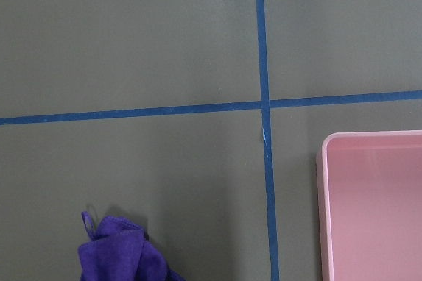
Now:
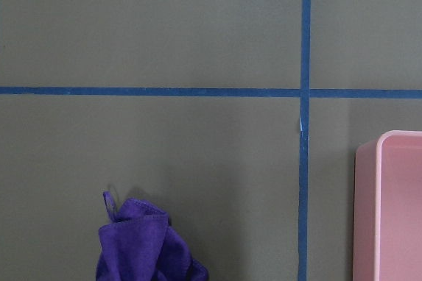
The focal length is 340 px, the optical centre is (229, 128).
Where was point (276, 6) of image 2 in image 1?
[233, 26]
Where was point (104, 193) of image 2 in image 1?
[83, 213]
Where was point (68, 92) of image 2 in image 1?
[45, 119]
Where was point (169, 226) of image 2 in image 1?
[146, 240]
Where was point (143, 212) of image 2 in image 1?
[120, 229]
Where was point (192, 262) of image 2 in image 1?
[169, 273]
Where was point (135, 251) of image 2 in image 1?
[113, 266]
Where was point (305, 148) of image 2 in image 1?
[269, 156]
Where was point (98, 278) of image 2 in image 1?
out of view
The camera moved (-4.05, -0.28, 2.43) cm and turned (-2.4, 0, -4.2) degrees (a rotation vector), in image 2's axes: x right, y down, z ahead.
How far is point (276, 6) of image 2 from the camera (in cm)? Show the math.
In image 1: (233, 26)
Lens distortion: small
With the camera's turn undone = (233, 26) rotated by (2.4, 0, 4.2) degrees = (241, 11)
Parallax in x = 241 − 276 = -35 px
Pixels from centre = 241 − 229 = 12 px
Depth = (focal length × move right − pixels from centre × move ahead) ÷ parallax = (340 × (-4.05) − 12 × 2.43) ÷ (-35) = (-1377 − 29.16) ÷ (-35) = -1406.16 ÷ (-35) = 40.2 cm
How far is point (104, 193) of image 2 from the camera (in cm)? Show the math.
In image 1: (83, 213)
Lens distortion: small
With the camera's turn undone = (83, 213) rotated by (2.4, 0, 4.2) degrees = (79, 187)
Parallax in x = 79 − 104 = -25 px
Pixels from centre = 79 − 229 = -150 px
Depth = (focal length × move right − pixels from centre × move ahead) ÷ parallax = (340 × (-4.05) − (-150) × 2.43) ÷ (-25) = (-1377 − (-364.5)) ÷ (-25) = -1012.5 ÷ (-25) = 40.5 cm
